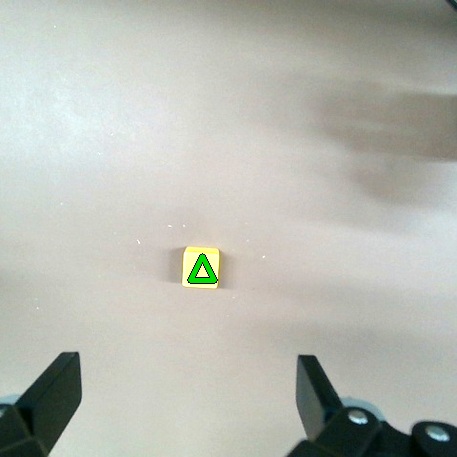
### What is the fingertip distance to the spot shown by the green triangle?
Roughly 13.9 in.

